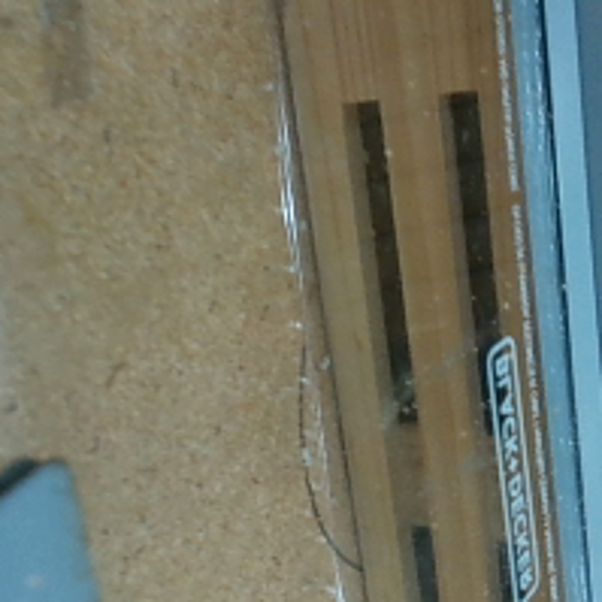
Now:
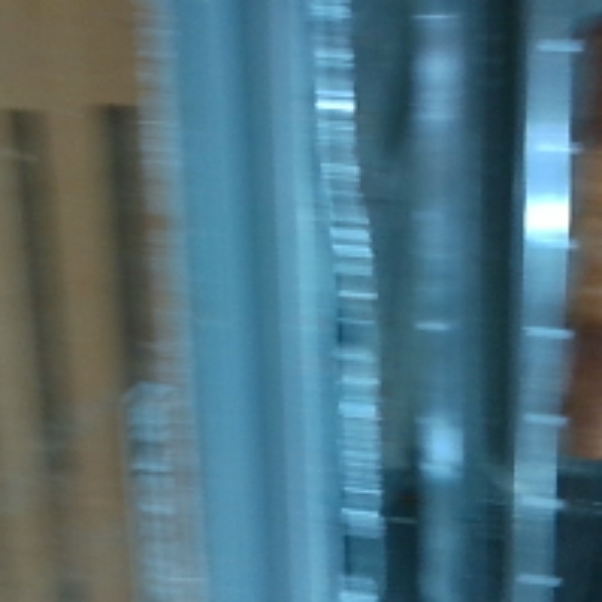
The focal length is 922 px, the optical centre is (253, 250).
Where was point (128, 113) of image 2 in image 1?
[479, 99]
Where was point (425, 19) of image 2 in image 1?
out of view
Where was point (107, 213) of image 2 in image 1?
[454, 190]
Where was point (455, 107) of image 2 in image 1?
out of view
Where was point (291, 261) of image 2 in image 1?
out of view
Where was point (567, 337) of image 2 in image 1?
out of view
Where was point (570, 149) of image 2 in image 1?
out of view
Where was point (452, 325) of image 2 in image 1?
out of view
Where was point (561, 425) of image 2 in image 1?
out of view
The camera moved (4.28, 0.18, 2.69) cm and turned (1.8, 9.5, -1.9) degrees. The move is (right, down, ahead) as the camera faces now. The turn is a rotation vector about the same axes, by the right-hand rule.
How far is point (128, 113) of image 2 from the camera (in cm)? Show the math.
Match in image 1: (479, 99)
Lens distortion: small
Corrected for the turn = (479, 99) rotated by (-1.8, -9.5, 1.9) degrees = (325, 137)
Shift in x = 325 - 128 = 197 px
Pixels from centre = 325 - 253 = 72 px
Depth = (focal length * move right - pixels from centre * move ahead) / shift = (922 * 4.28 - 72 * 2.69) / 197 = (3946.16 - 193.68) / 197 = 3752.48 / 197 = 19.0 cm
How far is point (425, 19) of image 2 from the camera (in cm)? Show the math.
Match in image 1: out of view, so can't triangulate
Depth by eye ~ 27.8 cm
